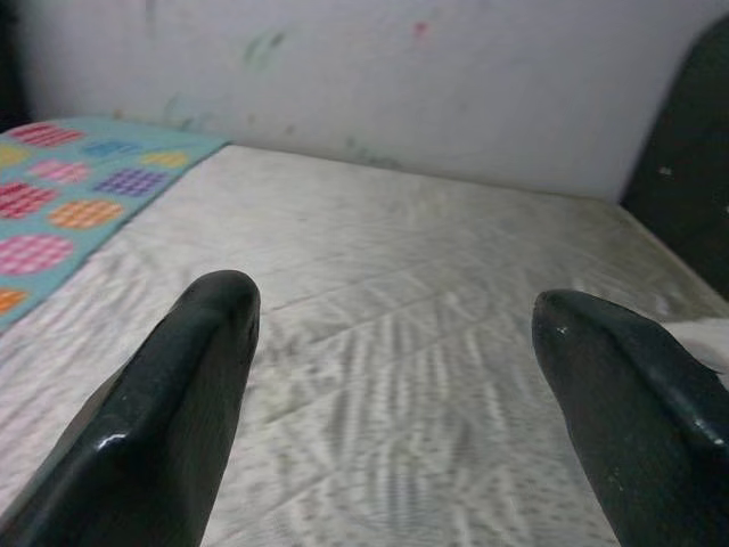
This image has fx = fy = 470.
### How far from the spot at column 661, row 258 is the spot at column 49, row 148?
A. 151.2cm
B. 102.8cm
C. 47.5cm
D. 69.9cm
A

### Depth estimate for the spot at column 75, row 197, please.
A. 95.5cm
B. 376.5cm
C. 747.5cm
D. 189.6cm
A

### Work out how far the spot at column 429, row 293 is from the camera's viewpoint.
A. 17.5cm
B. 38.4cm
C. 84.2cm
C

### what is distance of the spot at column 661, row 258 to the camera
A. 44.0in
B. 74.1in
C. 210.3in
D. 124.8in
A

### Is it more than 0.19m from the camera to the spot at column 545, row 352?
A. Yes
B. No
B

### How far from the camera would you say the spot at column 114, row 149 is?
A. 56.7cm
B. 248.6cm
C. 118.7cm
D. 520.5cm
C

